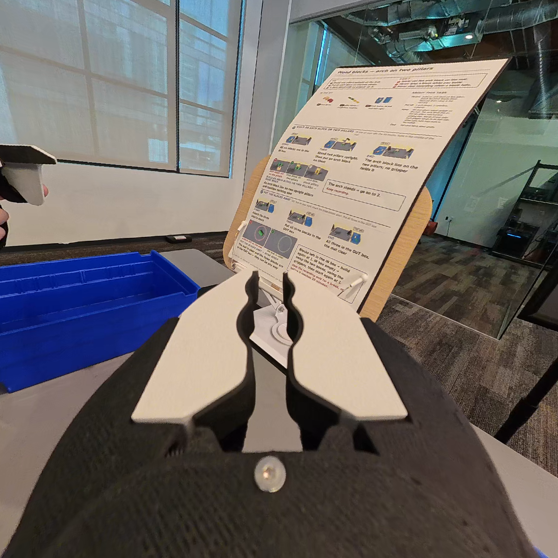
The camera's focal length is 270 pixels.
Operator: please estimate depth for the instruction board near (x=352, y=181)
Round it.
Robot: approx. 41 centimeters
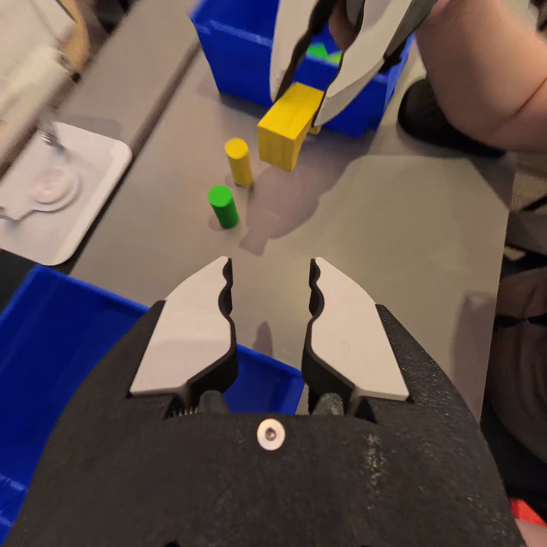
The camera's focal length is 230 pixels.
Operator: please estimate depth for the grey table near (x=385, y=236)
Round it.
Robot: approx. 34 centimeters
